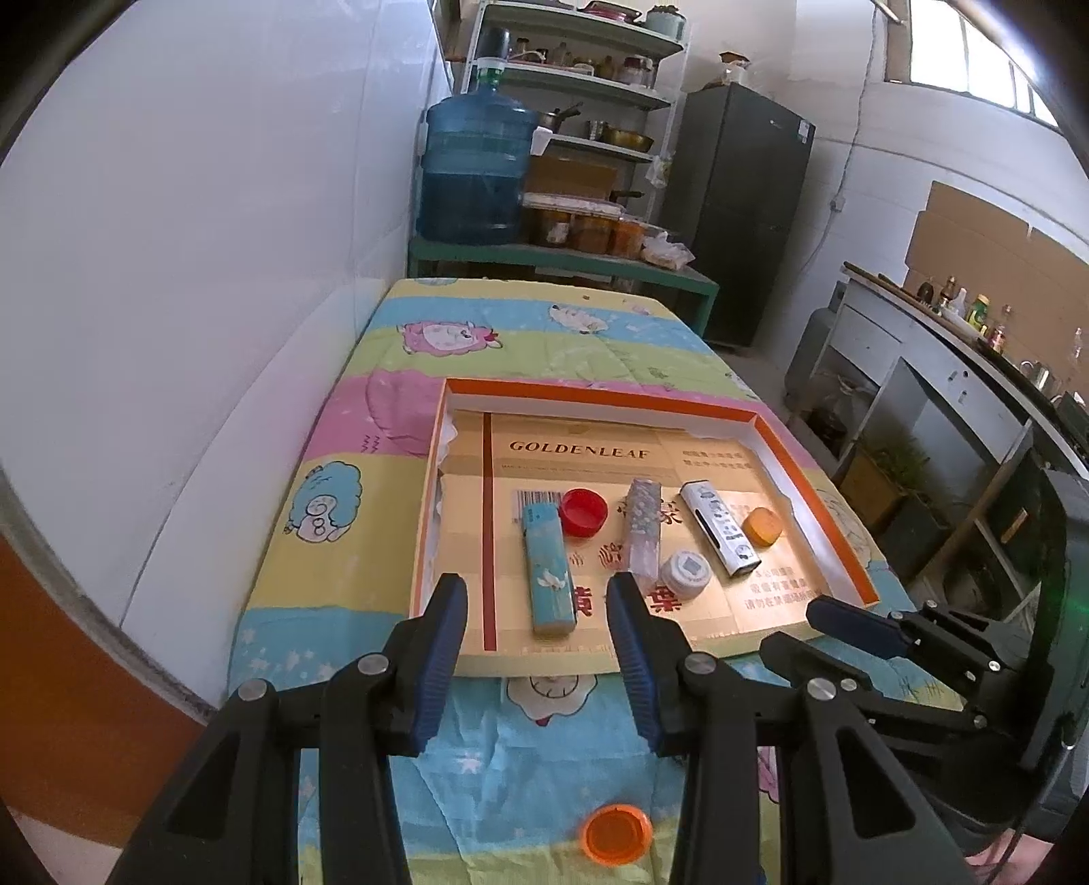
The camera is 20 cm above the tabletop.
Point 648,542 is 2 cm above the tabletop.
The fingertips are 9 cm off the tabletop.
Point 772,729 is 12 cm above the tabletop.
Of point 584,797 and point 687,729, point 687,729 is higher.
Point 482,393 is 2 cm above the tabletop.
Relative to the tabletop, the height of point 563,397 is 2 cm.
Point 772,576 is 0 cm above the tabletop.
